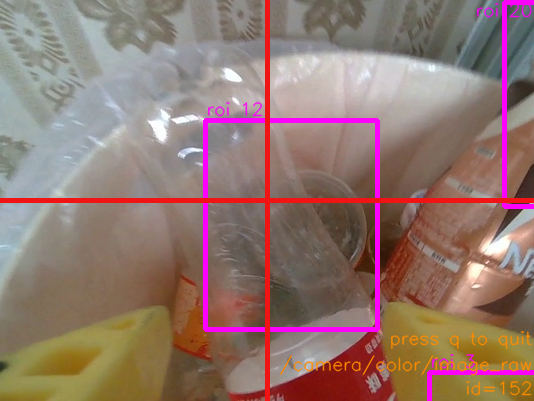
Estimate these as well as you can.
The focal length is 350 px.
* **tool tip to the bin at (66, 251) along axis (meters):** 0.042
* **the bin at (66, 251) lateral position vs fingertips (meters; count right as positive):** -0.082
